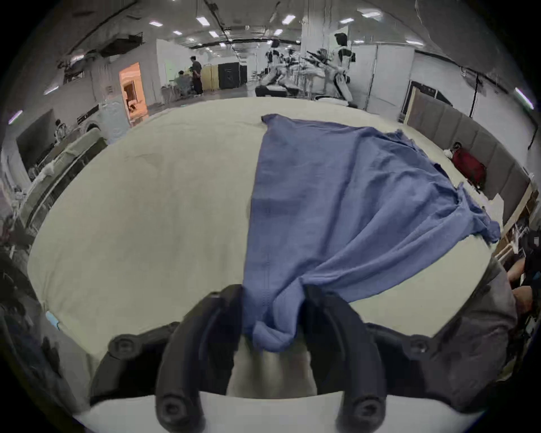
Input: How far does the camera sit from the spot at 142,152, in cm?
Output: 28.8 cm
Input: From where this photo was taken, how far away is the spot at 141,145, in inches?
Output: 13.0 in
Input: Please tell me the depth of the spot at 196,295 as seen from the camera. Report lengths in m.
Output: 0.106 m
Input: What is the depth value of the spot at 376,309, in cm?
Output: 10.2 cm
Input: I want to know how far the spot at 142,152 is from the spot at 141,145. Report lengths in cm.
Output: 9.1 cm
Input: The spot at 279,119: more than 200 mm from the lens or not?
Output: yes
